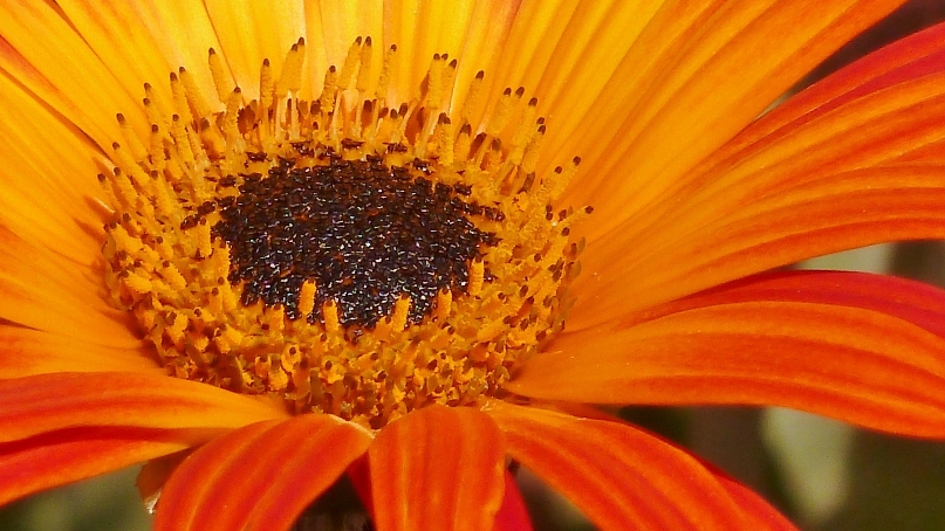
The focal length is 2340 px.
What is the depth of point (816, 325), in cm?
8.1
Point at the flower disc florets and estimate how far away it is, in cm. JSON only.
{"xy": [341, 240], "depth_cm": 9.9}
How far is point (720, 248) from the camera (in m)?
0.09
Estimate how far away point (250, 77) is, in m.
0.11
